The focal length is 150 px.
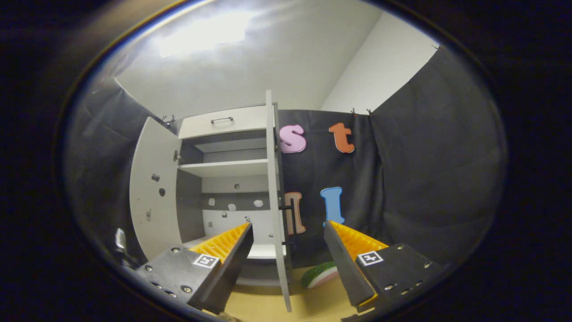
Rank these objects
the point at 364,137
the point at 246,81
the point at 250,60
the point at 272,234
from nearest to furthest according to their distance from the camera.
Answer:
the point at 272,234
the point at 364,137
the point at 250,60
the point at 246,81

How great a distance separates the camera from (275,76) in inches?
75.51

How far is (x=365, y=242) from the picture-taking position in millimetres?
87

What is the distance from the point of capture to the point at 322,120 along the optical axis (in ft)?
3.670

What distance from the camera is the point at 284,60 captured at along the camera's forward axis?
1586 mm

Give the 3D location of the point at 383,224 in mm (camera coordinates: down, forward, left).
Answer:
(538, 843, -763)

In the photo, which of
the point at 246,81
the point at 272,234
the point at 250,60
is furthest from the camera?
the point at 246,81

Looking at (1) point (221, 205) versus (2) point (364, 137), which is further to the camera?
(2) point (364, 137)

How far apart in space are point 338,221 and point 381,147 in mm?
759

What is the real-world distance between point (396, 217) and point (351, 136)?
0.818 meters

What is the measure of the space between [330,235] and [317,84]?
2699 millimetres

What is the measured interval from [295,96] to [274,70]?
0.789 metres

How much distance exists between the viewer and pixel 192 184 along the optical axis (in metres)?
0.698

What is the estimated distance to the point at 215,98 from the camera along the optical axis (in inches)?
84.96

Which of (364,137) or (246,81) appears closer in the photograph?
(364,137)

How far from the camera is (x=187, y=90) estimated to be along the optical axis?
5.719 feet

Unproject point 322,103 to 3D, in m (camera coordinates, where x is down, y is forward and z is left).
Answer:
(-1.426, 2.667, -0.751)

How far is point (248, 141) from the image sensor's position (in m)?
0.765

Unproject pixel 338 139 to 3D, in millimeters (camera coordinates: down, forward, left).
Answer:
(-220, 1054, -405)

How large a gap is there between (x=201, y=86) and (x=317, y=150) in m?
2.324

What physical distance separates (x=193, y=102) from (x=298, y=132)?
2.425m

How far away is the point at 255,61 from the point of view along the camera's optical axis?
1.552 meters

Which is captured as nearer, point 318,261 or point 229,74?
point 318,261
